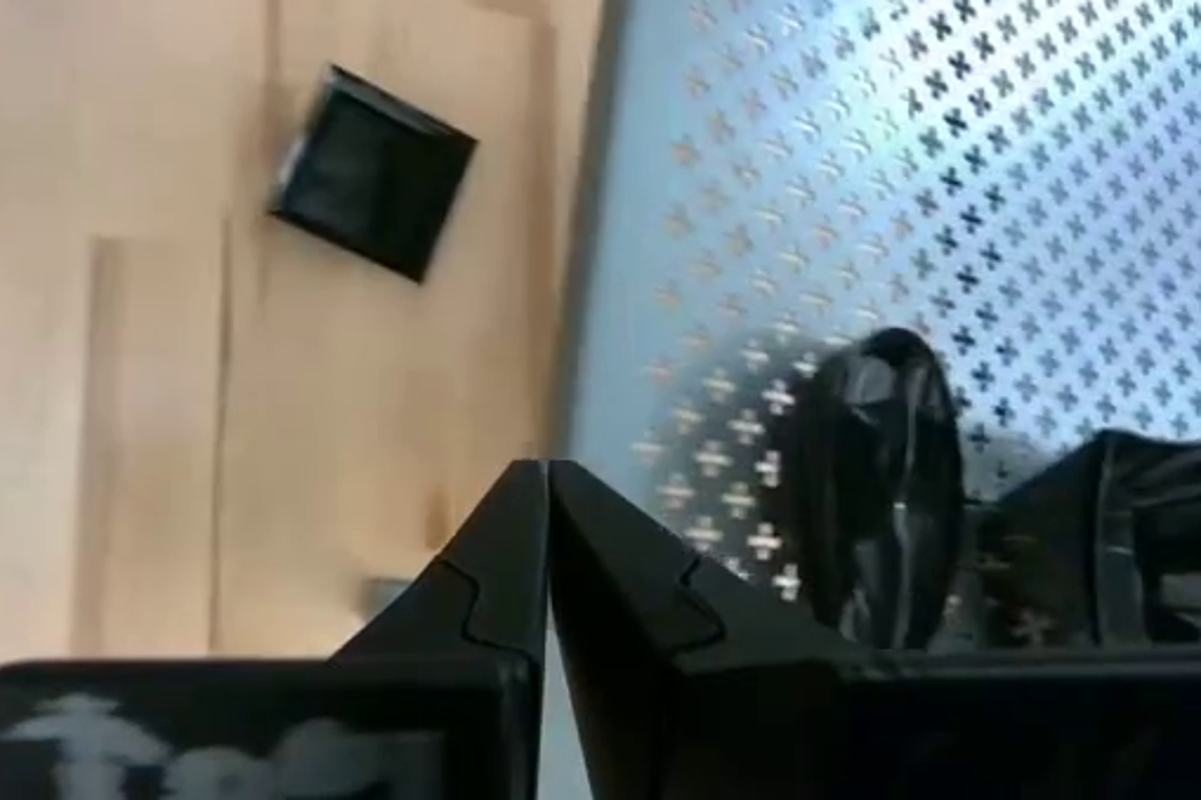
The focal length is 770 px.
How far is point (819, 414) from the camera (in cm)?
17.4
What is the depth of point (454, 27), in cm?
31.8
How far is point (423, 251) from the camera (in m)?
0.30
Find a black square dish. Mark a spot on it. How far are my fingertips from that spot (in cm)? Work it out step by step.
Where the fingertips would meet: pixel (563, 504), depth ≈ 10.9 cm
Black square dish: pixel (376, 166), depth ≈ 29.7 cm
Forward = object depth - fingertip depth = 29.7 - 10.9 = 18.8 cm
Right of the fingertips ≈ -5.4 cm
Down from the fingertips ≈ -9.9 cm
Distance = √(forward² + right² + down²) = √(18.8² + (-5.4)² + (-9.9)²) = 21.9 cm
